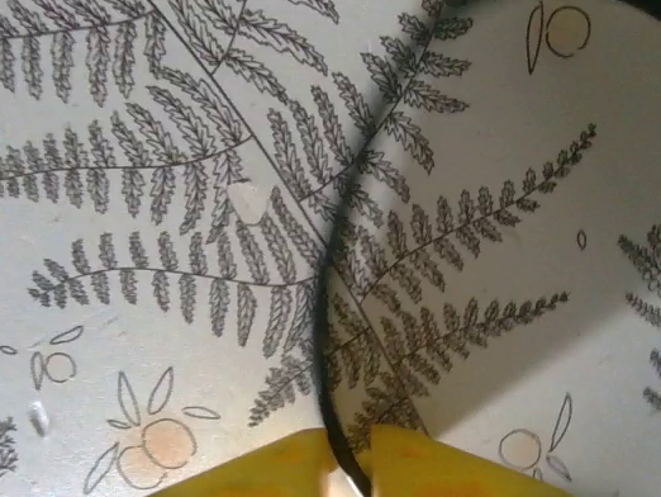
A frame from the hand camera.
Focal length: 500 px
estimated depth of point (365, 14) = 8 cm
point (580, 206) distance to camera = 8 cm
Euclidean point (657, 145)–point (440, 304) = 4 cm
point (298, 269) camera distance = 9 cm
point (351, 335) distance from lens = 9 cm
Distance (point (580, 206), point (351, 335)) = 4 cm
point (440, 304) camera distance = 9 cm
